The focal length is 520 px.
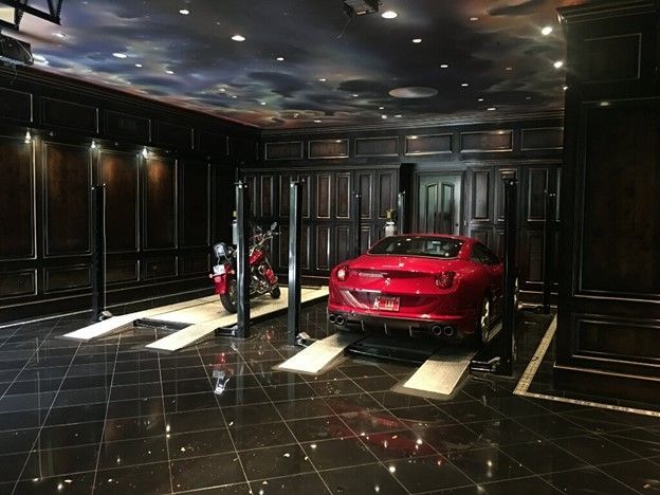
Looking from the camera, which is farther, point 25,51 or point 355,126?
point 355,126

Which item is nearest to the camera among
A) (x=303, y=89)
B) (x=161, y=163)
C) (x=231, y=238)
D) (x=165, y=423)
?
(x=165, y=423)

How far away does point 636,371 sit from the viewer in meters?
3.98

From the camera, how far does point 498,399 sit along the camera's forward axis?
4.00 meters

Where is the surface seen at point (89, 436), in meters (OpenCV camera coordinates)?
(-1.50, 1.18, 3.26)

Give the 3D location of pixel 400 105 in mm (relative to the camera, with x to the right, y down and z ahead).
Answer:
(1116, -2257, 8281)

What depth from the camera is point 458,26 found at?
15.8ft

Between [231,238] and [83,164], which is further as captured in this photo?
[231,238]

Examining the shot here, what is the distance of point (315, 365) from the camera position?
4.75 m

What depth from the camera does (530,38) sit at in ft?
16.5

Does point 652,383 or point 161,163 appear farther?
point 161,163

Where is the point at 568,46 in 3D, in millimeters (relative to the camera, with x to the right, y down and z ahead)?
(1894, -1600, 4145)

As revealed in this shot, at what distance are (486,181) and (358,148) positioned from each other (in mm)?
2581

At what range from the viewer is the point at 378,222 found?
32.8 feet

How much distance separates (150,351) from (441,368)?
286 centimetres

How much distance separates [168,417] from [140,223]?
5.53 meters

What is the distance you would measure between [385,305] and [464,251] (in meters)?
1.09

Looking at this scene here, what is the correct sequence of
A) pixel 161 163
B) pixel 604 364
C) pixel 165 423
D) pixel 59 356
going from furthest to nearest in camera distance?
pixel 161 163, pixel 59 356, pixel 604 364, pixel 165 423

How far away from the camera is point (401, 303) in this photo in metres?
4.71

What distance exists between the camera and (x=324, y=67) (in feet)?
20.3

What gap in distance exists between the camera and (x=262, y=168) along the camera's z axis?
35.2 feet

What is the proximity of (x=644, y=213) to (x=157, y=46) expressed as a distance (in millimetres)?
4840

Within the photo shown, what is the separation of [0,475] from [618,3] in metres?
5.04
